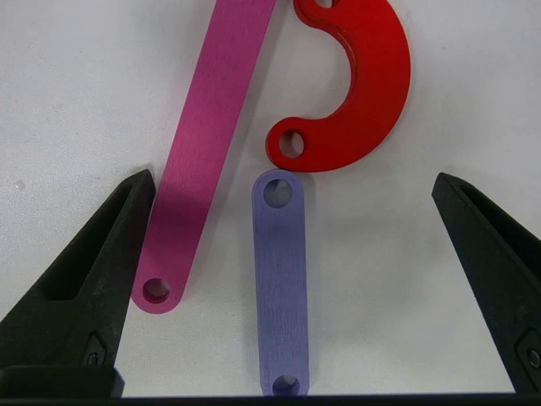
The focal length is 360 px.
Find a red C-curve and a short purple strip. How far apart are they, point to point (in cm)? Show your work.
Red C-curve: at (362, 96), depth ≈ 12.5 cm
Short purple strip: at (280, 281), depth ≈ 12.9 cm
Gap across the image ≈ 7.1 cm
Depth gap = 12.9 - 12.5 = 0.4 cm
Distance = √(gap across the image² + depth gap²) = √(7.1² + 0.4²) = 7.1 cm
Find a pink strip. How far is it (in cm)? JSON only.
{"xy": [205, 141], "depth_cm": 12.0}
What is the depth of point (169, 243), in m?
0.123
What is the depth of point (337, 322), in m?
0.139
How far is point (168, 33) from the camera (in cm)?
12.2
